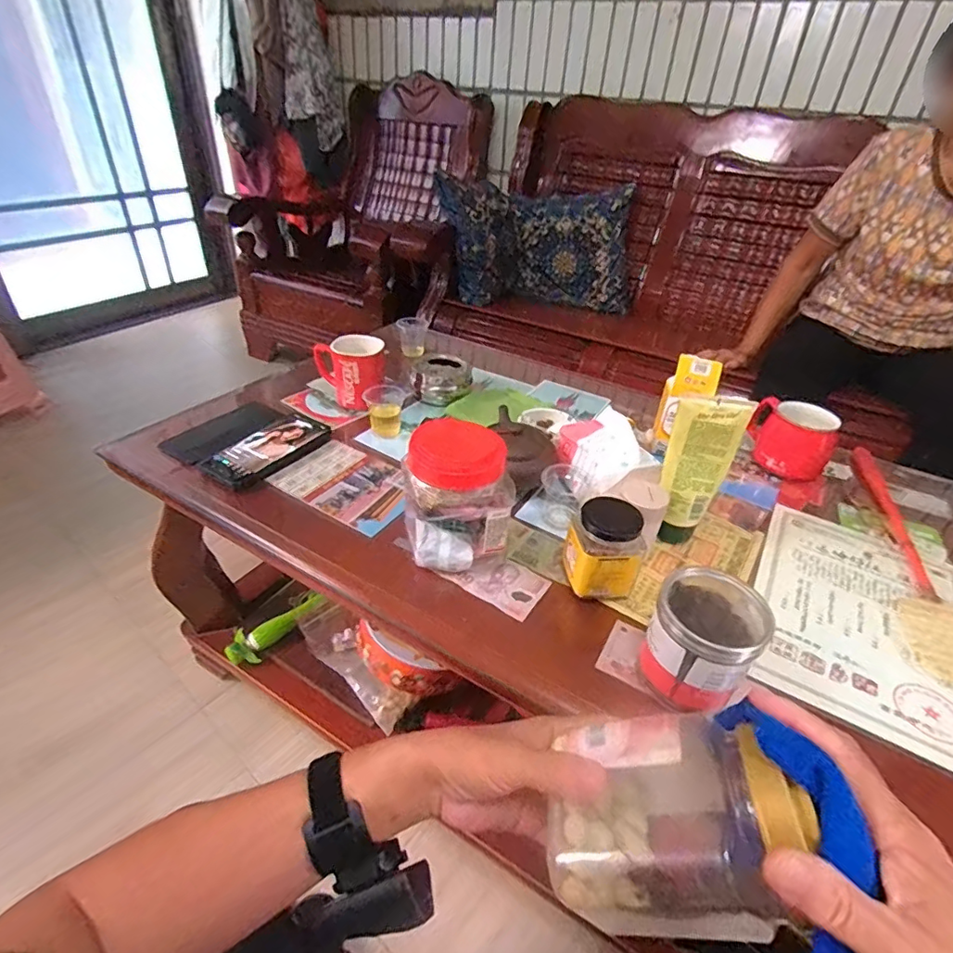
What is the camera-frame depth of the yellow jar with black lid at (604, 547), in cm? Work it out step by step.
Edge pixels: (604, 496), (604, 600)
Actual size across the line of sight ≈ 10.5 cm
Apparent size = 600 - 496 = 104 px
Focal length ≈ 530 px
Distance = focal length * actual size / apparent size = 530 * 10.5 / 104 = 53.5 cm
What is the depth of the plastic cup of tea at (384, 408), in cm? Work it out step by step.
Edge pixels: (384, 383), (384, 438)
Actual size across the line of sight ≈ 8.0 cm
Apparent size = 438 - 383 = 55 px
Distance = focal length * actual size / apparent size = 530 * 8.0 / 55 = 77.1 cm
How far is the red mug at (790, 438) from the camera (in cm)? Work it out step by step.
Edge pixels: (749, 426), (841, 426)
Actual size across the line of sight ≈ 13.0 cm
Apparent size = 841 - 749 = 92 px
Distance = focal length * actual size / apparent size = 530 * 13.0 / 92 = 74.9 cm
